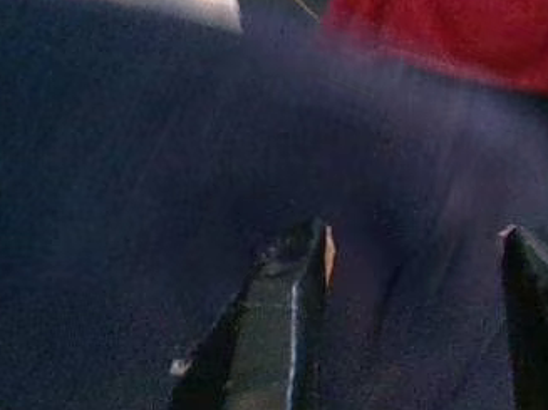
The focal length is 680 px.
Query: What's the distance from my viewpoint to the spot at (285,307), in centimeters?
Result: approximately 8 cm
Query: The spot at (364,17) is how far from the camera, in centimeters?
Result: approximately 115 cm
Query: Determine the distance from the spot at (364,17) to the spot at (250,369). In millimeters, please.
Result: approximately 1146 mm
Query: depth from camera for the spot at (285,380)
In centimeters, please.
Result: approximately 7 cm
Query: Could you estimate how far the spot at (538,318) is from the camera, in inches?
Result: approximately 3 in
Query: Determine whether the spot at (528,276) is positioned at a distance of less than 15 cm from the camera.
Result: yes
